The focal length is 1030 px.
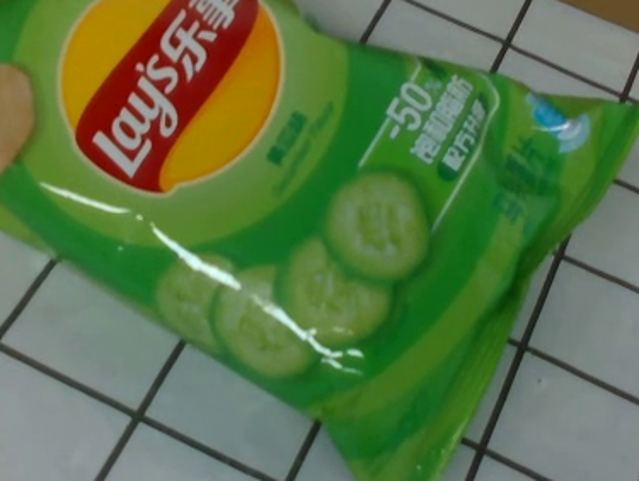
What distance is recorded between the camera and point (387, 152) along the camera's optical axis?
0.924ft

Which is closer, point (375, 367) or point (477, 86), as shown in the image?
point (375, 367)

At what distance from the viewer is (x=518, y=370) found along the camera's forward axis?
0.33 metres

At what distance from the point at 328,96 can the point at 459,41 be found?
0.13 metres

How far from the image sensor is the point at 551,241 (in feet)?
0.98

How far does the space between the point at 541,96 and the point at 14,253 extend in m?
0.17

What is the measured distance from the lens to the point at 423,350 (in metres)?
0.28

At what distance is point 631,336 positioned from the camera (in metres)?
0.34

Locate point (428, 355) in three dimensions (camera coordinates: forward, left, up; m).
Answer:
(0.276, -0.029, -0.031)

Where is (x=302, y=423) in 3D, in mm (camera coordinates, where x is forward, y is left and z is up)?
(305, 5, -55)

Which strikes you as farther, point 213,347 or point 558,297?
point 558,297

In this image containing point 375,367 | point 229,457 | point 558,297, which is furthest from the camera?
point 558,297

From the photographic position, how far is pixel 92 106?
0.29 m

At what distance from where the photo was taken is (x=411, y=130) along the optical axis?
285 millimetres

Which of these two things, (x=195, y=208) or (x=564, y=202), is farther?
(x=564, y=202)

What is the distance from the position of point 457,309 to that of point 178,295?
76 millimetres

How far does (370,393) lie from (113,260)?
0.08 m

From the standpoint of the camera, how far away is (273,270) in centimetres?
27.4

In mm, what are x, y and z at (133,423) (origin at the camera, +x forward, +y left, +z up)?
(296, 54, -53)

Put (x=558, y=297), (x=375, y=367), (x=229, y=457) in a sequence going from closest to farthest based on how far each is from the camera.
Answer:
(x=375, y=367) → (x=229, y=457) → (x=558, y=297)

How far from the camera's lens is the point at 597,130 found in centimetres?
31.0

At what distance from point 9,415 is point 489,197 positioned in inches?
5.87

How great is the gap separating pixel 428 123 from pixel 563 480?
0.12 meters
